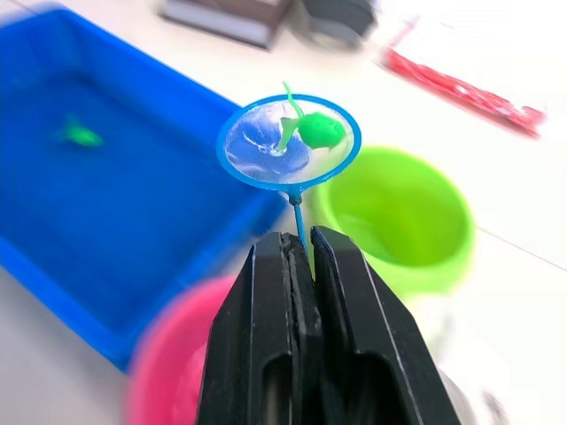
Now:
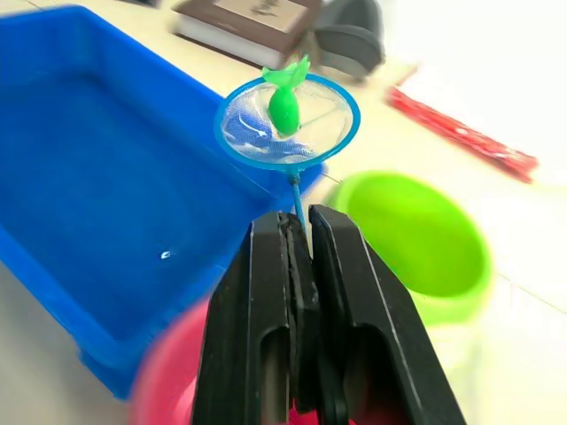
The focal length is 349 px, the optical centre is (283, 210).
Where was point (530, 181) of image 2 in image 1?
[536, 136]
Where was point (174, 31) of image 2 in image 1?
[160, 13]
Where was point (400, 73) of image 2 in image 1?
[394, 32]
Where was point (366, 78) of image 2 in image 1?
[358, 42]
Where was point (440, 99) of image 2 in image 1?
[440, 56]
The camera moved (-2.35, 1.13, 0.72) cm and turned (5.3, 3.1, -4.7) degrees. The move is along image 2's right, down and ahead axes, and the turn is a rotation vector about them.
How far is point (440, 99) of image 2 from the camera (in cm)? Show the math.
Match in image 1: (440, 56)
Lens distortion: small
Corrected for the turn = (440, 56) rotated by (-5.3, -3.1, 4.7) degrees = (423, 108)
Shift in x = 423 - 440 = -17 px
Pixels from centre = 423 - 283 = 140 px
Depth = (focal length * move right - pixels from centre * move ahead) / shift = (349 * (-2.35) - 140 * 0.72) / (-17) = (-820.15 - 100.8) / (-17) = -920.95 / (-17) = 54.2 cm
